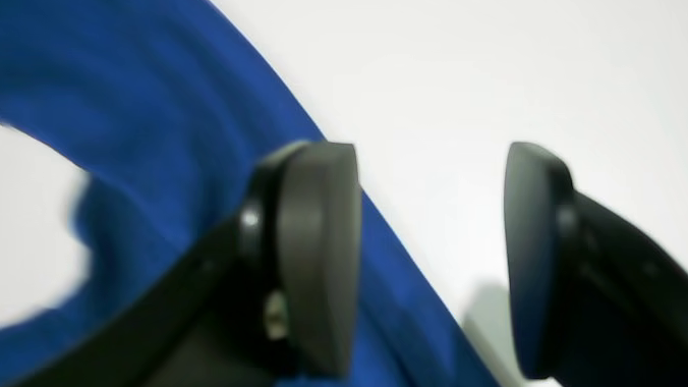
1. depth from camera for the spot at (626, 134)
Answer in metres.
0.192 m
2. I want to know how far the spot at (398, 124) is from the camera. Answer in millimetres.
236 mm
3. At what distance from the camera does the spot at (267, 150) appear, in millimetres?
256 mm
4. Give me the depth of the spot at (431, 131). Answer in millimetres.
228 mm
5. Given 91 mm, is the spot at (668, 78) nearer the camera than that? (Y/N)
N
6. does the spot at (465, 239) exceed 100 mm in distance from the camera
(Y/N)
Y
